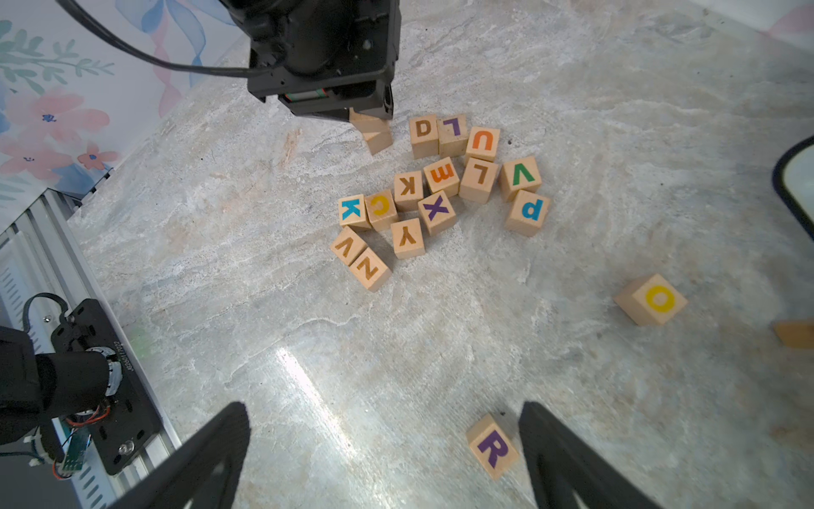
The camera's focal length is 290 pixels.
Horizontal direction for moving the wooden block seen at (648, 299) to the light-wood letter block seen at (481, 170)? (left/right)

left

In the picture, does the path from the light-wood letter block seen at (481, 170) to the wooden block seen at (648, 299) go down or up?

down

